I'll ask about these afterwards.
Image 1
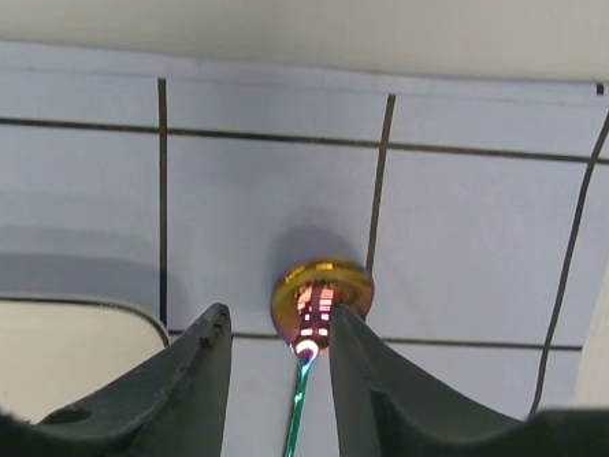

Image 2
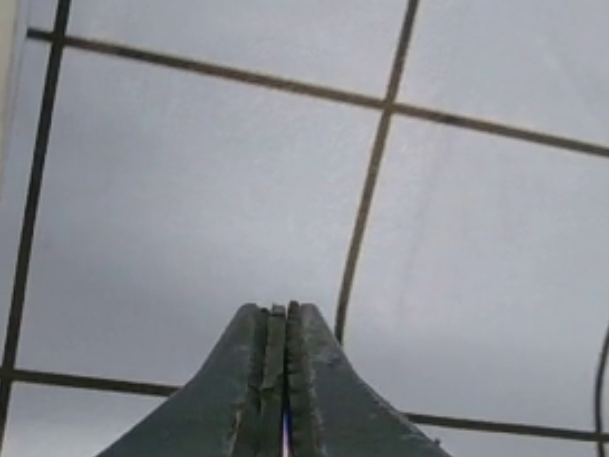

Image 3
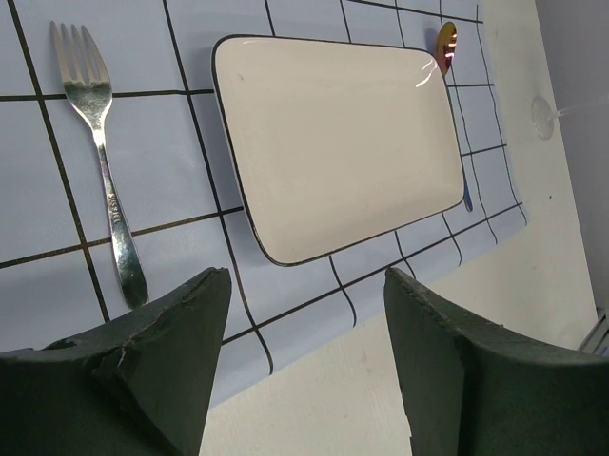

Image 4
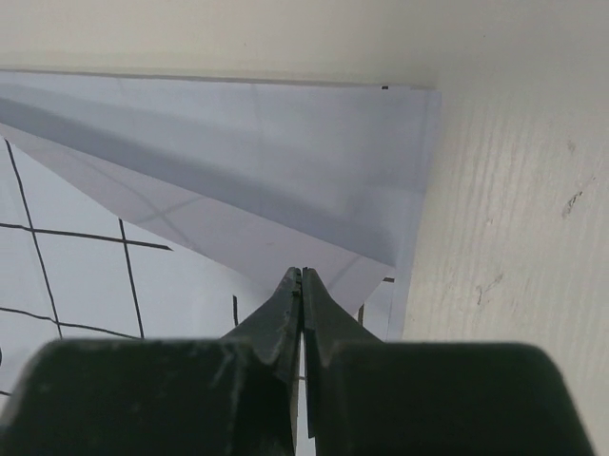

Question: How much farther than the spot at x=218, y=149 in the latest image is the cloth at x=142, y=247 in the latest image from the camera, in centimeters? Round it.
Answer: 4 cm

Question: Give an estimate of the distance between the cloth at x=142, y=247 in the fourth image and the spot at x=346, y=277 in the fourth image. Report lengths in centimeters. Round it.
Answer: 14 cm

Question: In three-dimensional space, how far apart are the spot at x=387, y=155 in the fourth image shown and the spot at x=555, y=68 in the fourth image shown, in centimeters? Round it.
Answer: 8 cm

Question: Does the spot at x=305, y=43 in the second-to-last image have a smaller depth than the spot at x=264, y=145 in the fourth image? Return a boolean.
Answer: False

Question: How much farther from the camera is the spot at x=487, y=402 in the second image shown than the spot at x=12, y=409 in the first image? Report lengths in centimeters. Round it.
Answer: 4 cm

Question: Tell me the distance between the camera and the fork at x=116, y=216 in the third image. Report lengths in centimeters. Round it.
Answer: 21 cm

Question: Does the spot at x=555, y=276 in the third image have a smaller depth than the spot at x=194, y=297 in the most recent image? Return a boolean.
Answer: False

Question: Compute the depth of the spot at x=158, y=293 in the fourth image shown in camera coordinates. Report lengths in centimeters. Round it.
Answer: 26 cm

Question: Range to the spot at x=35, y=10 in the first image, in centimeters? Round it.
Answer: 18 cm

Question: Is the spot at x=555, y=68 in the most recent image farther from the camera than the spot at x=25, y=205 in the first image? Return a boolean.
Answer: False

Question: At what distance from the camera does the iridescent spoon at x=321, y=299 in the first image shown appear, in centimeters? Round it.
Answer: 20 cm

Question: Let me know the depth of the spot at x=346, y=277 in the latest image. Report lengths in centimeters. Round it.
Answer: 20 cm

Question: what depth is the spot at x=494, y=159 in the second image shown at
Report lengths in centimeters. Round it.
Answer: 24 cm

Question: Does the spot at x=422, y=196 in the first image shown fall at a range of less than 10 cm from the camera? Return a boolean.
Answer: False

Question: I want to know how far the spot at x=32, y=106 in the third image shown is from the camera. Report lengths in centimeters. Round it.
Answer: 19 cm

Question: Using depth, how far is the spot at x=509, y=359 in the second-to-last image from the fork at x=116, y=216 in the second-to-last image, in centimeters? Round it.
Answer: 21 cm

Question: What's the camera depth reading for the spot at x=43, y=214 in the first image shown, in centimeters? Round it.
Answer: 20 cm

